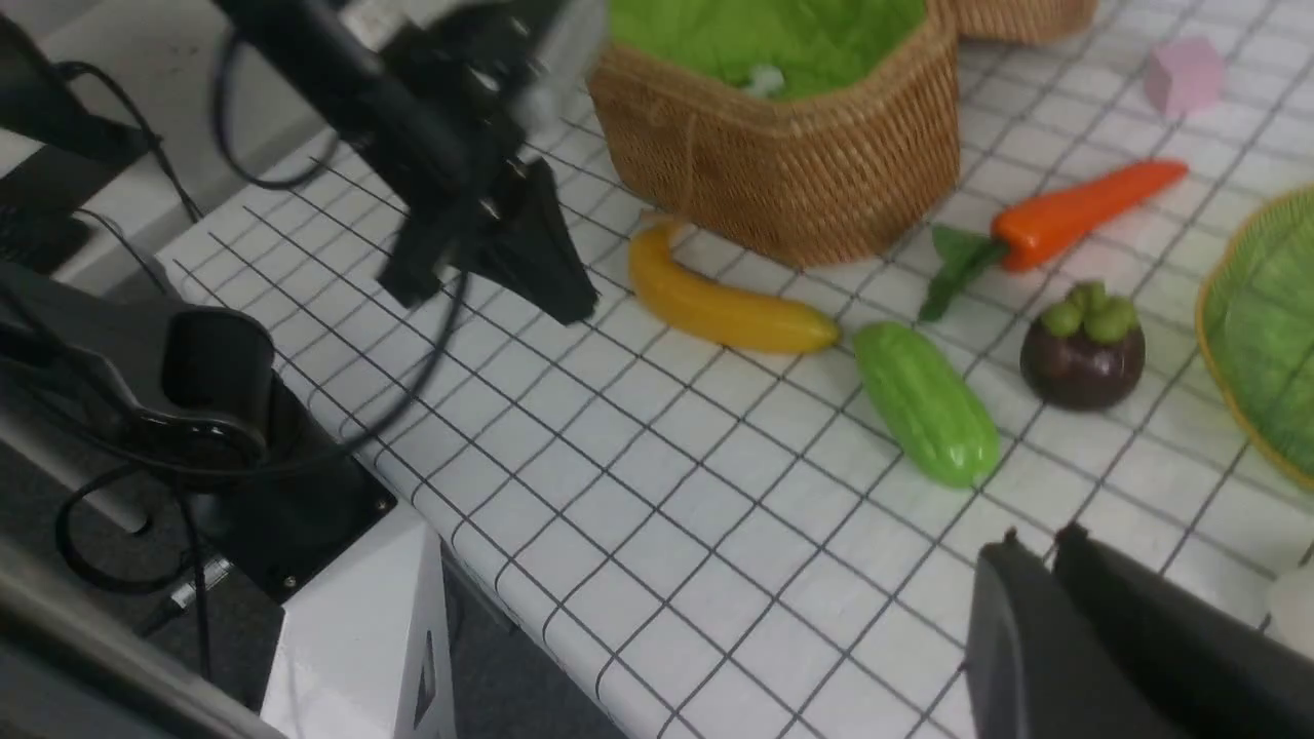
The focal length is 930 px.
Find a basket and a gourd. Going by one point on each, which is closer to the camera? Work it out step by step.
Basket: pixel (809, 176), depth ~ 58.4 cm
Gourd: pixel (924, 398), depth ~ 51.3 cm
Comparison: 51.3 < 58.4
Closer: gourd
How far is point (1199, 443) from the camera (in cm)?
50.1
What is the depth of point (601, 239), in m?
0.729
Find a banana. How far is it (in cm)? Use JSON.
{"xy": [732, 316], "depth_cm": 60.6}
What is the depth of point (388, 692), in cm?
54.8
